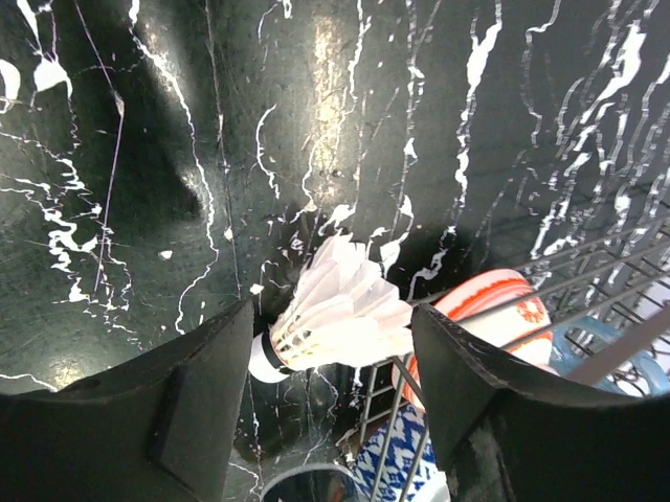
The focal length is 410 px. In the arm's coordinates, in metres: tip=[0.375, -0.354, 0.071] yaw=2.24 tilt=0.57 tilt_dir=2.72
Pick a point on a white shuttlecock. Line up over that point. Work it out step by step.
White shuttlecock: at (348, 318)
Going straight down, the gripper lands at: (272, 234)
Gap right in the image ≈ 0.014 m
Gap up in the image ≈ -0.020 m
Image right, in the arm's axes = (cos(yaw), sin(yaw)) = (cos(2.24), sin(2.24)) = (-0.620, 0.784)
Image up, in the arm's axes = (-sin(yaw), cos(yaw)) = (-0.784, -0.620)
Move = gap right × image right + gap up × image up = 0.014 × (-0.620, 0.784) + (-0.020) × (-0.784, -0.620) = (0.007, 0.023) m
Target = tip + move = (0.375, -0.354) + (0.007, 0.023) = (0.382, -0.331) m
Length of the move = √(0.007² + 0.023²) = 0.024 m
Lined up already (within 0.02 m)? 0.024 ≥ 0.02, so no
